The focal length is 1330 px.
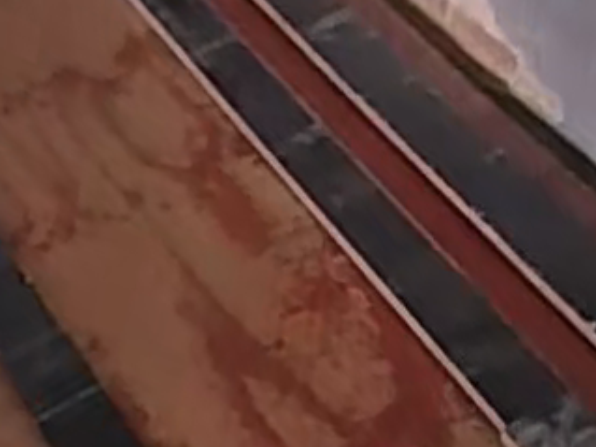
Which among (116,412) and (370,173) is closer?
(116,412)

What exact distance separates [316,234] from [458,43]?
12.16 inches

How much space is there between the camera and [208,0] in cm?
143.3

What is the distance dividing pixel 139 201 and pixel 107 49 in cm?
23.2

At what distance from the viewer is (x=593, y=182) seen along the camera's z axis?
47.10 inches

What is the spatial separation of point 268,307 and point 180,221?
0.132m

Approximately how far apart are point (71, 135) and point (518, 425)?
21.80 inches

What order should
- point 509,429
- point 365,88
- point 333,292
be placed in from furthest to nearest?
point 365,88 → point 333,292 → point 509,429

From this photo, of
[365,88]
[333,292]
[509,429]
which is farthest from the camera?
[365,88]

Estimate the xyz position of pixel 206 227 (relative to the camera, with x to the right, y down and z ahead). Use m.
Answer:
(-0.082, 0.004, 1.199)

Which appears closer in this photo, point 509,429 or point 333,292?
point 509,429

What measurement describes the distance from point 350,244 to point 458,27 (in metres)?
0.321

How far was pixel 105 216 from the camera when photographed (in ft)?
3.979

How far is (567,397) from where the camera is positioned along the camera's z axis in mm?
978

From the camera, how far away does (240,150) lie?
1256 mm

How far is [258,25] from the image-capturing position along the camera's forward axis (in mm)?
1394

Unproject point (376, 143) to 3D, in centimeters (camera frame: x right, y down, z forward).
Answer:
(7.5, -7.6, 126.4)

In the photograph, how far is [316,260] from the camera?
115.2cm

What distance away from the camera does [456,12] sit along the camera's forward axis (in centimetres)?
135.3

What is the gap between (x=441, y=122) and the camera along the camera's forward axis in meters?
1.258

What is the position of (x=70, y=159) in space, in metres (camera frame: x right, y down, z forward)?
(-0.214, -0.059, 1.270)

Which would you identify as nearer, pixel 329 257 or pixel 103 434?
pixel 103 434

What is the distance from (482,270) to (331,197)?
161mm
